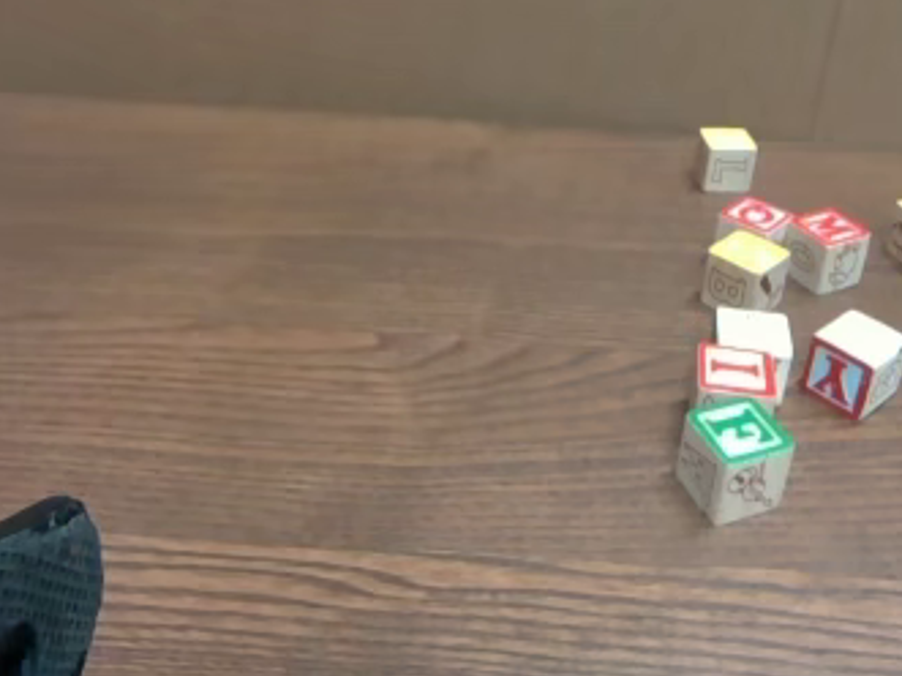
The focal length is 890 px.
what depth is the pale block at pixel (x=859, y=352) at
0.362 m.
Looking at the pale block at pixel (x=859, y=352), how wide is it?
0.038 m.
